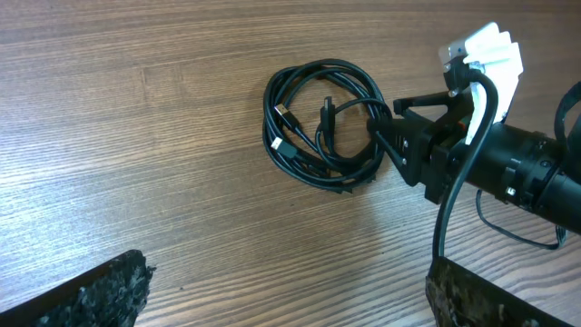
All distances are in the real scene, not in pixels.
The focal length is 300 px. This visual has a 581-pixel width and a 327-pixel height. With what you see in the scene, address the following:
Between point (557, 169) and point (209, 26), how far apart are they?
34.1 centimetres

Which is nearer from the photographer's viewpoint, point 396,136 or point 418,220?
point 396,136

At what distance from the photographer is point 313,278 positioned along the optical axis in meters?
0.30

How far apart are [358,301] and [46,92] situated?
1.223 feet

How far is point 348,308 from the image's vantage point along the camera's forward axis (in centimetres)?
30.9

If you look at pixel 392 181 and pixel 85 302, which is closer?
pixel 85 302

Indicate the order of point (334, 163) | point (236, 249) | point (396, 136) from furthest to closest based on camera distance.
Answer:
point (334, 163) > point (236, 249) > point (396, 136)

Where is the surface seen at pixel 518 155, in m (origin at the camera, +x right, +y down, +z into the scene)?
(0.164, -0.006, 0.209)

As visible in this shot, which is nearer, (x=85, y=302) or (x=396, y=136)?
(x=85, y=302)

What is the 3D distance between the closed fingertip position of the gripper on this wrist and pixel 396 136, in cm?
20.8

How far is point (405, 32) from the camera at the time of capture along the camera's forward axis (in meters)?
0.40

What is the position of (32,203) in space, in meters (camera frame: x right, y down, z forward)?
(-0.227, 0.034, 0.255)

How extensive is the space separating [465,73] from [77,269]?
0.35m

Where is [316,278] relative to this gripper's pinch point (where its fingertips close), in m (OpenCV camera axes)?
(0.028, 0.085, 0.211)

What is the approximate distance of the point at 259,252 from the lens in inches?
11.67

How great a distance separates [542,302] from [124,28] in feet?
1.95

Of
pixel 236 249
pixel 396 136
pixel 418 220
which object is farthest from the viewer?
pixel 418 220

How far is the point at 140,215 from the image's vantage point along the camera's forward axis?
0.28 m

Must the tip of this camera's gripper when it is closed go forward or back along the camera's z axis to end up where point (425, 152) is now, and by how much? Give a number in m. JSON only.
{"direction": "forward", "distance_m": 0.147}

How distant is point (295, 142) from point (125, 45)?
20.3 centimetres

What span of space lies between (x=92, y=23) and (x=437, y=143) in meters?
0.35

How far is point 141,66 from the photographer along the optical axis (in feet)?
0.99

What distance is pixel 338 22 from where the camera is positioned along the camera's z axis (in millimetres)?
376

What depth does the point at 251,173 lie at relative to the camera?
310mm

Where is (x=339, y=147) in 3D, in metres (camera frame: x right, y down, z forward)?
(0.057, -0.019, 0.342)

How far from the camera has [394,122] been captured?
0.27m

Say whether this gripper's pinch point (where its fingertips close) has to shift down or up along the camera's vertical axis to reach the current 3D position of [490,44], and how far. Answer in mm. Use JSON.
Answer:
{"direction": "up", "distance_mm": 116}
